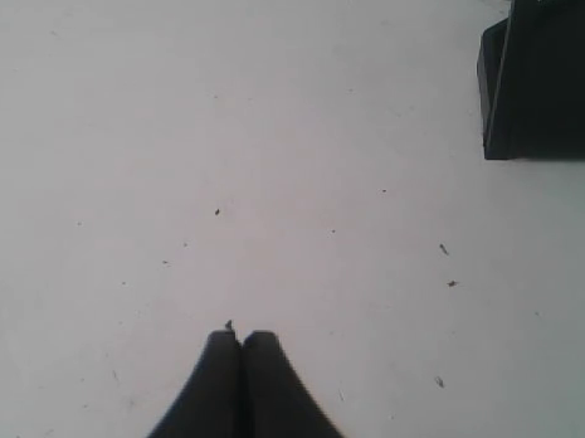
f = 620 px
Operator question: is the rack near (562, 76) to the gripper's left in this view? No
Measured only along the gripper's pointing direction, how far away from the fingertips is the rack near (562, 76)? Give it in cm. 29.6 cm
